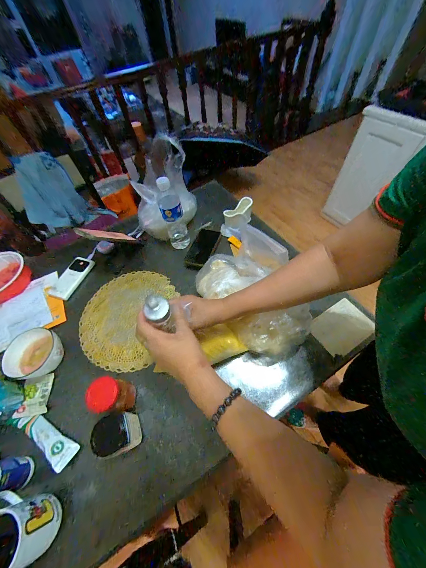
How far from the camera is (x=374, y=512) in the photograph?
0.544 m

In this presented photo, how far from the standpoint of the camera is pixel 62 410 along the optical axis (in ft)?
1.567

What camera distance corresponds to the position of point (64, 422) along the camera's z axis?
464 mm

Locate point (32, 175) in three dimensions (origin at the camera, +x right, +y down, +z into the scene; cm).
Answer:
(-88.4, -53.0, 103.5)

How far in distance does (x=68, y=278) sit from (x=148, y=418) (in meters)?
0.484

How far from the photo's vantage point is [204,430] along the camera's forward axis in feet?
1.464

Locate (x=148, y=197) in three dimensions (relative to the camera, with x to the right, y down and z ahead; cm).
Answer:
(-19.1, -25.7, 62.6)

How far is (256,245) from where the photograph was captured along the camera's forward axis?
0.472m

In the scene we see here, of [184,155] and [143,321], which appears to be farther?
[184,155]

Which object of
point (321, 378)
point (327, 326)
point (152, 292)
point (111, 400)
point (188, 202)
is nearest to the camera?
point (111, 400)

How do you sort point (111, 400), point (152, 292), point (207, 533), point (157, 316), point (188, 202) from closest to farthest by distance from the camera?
point (157, 316) → point (111, 400) → point (152, 292) → point (188, 202) → point (207, 533)

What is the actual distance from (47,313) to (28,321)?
0.053 meters

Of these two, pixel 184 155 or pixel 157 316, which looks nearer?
pixel 157 316

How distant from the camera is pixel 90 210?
1301 mm

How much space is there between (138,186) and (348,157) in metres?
1.297

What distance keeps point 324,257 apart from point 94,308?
1.950 feet

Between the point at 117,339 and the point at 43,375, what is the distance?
17.6 cm

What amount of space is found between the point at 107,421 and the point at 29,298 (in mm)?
487

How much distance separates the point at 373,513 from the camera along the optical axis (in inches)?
21.52

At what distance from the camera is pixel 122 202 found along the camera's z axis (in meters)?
1.562

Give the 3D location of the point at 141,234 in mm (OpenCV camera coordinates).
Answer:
(-250, -174, 740)

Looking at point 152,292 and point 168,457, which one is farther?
point 152,292

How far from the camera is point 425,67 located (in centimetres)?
95.3
